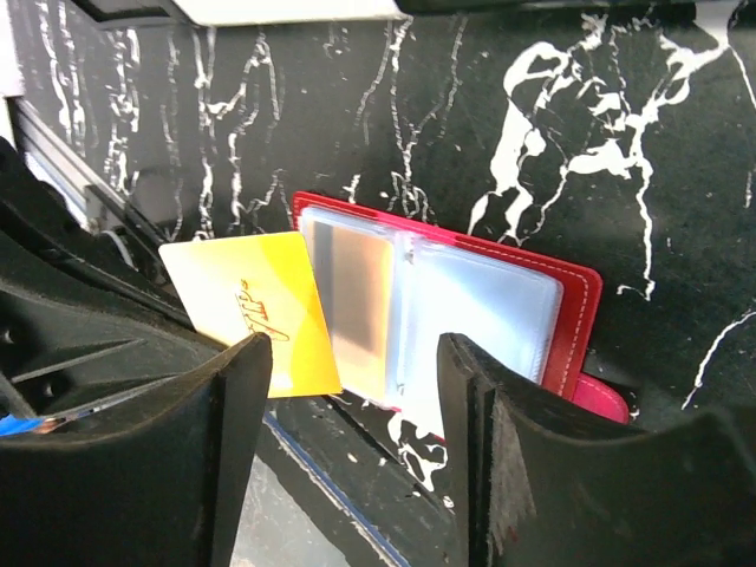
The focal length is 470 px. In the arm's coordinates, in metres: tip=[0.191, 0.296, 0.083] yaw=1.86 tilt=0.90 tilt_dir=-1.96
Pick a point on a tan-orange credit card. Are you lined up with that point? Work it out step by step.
Tan-orange credit card: at (242, 286)
Spot straight below the gripper: (455, 292)
Error right in the image ≈ -0.052 m
Error up in the image ≈ 0.006 m
Image right, in the arm's axes = (cos(yaw), sin(yaw)) = (cos(1.86), sin(1.86)) = (-0.285, 0.958)
Image up, in the arm's axes = (-sin(yaw), cos(yaw)) = (-0.958, -0.285)
Move = error right × image right + error up × image up = -0.052 × (-0.285, 0.958) + 0.006 × (-0.958, -0.285) = (0.009, -0.052) m
Target = tip + move = (0.191, 0.296) + (0.009, -0.052) = (0.200, 0.244) m
Length of the move = √(0.009² + (-0.052)²) = 0.053 m
Lined up (within 0.02 m)? 0.053 ≥ 0.02, so no
